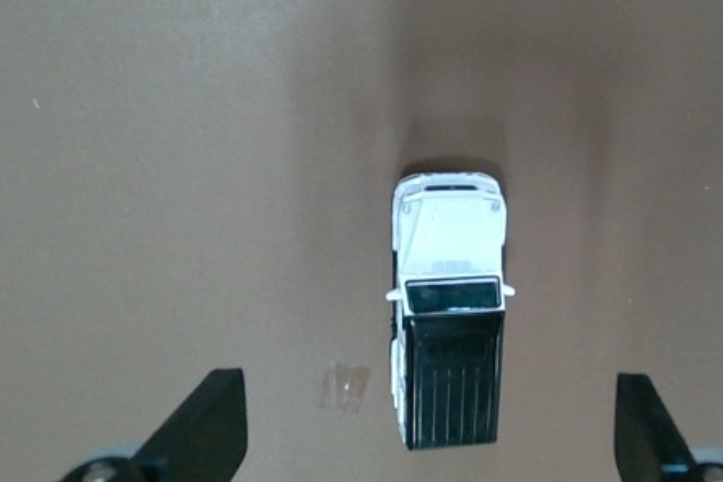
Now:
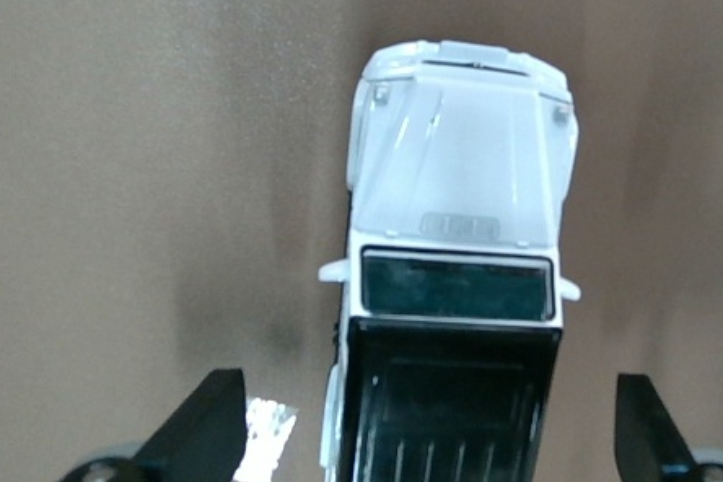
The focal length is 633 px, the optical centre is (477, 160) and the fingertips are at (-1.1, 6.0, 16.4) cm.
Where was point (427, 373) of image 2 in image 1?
[444, 338]
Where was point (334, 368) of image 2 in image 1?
[394, 341]
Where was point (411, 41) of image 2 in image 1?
[417, 173]
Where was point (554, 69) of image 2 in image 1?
[490, 178]
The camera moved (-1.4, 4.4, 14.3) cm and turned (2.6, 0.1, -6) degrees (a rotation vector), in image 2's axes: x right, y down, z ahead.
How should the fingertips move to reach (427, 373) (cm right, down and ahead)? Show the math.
In image 1: (444, 338)
Lens distortion: small
With the camera's turn undone = (444, 338) rotated by (-2.6, -0.1, 6) degrees = (422, 365)
Disparity in y = 365 - 373 = -8 px, too small to triangulate
Depth ≈ 12.2 cm
Right of the camera = (x - centre x) * depth / focal length = (427 - 477) * 12.2 / 633 = -1.0 cm
Down from the camera = (y - centre y) * depth / focal length = (373 - 160) * 12.2 / 633 = 4.1 cm
From the fingertips = (right, down, depth) - fingertips = (-1.0, 4.1, 12.2) - (-1.1, 6.0, 16.4) = (0.1, -1.9, -4.2) cm
Would the fingertips close on that exact spot? no
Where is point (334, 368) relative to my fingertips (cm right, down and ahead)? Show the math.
In image 1: (394, 341)
Lens distortion: small
With the camera's turn undone = (394, 341) rotated by (-2.6, -0.1, 6) degrees = (371, 363)
Disparity in x = 371 - 334 = 37 px
Pixels from centre = 371 - 477 = -106 px
Depth = (focal length * move right - pixels from centre * move ahead) / disparity = (633 * (-1.4) - (-106) * 14.3) / 37 = (-886.2 - (-1515.8)) / 37 = 629.6 / 37 = 17.0 cm
Right of the camera = (x - centre x) * depth / focal length = (334 - 477) * 17.0 / 633 = -3.8 cm
Down from the camera = (y - centre y) * depth / focal length = (368 - 160) * 17.0 / 633 = 5.6 cm
From the fingertips = (right, down, depth) - fingertips = (-3.8, 5.6, 17.0) - (-1.1, 6.0, 16.4) = (-2.7, -0.4, 0.6) cm
Would the fingertips close on that exact spot? maybe
